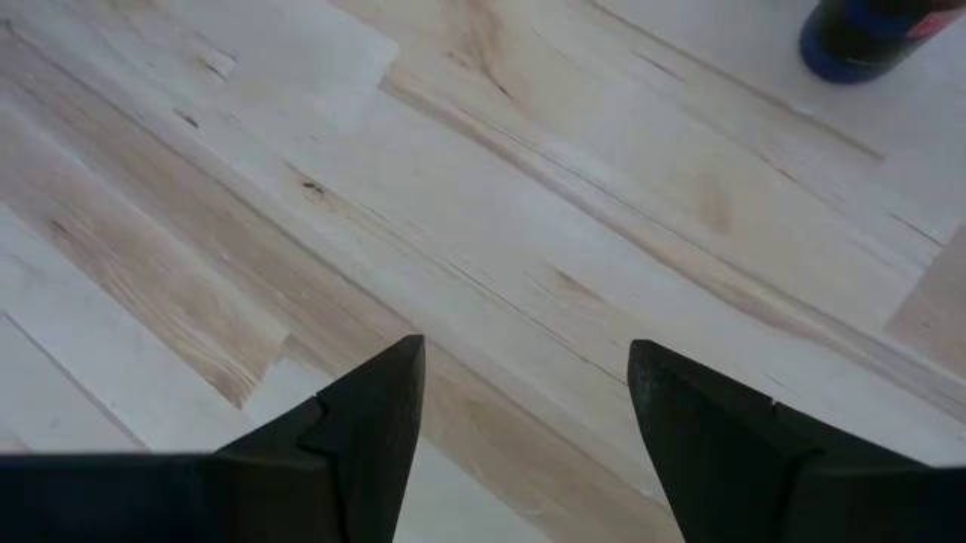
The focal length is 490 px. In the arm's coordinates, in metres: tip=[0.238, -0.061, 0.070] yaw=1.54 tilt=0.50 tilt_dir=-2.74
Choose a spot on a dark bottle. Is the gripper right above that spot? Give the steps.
Dark bottle: at (864, 35)
Spot straight below the gripper: (560, 340)
Error right in the image ≈ 0.096 m
Error up in the image ≈ 0.096 m
Image right, in the arm's axes = (cos(yaw), sin(yaw)) = (cos(1.54), sin(1.54)) = (0.031, 1.000)
Image up, in the arm's axes = (-sin(yaw), cos(yaw)) = (-1.000, 0.031)
Move = error right × image right + error up × image up = 0.096 × (0.031, 1.000) + 0.096 × (-1.000, 0.031) = (-0.093, 0.099) m
Target = tip + move = (0.238, -0.061) + (-0.093, 0.099) = (0.145, 0.038) m
Length of the move = √((-0.093)² + 0.099²) = 0.136 m
Lined up (within 0.02 m)? 0.136 ≥ 0.02, so no
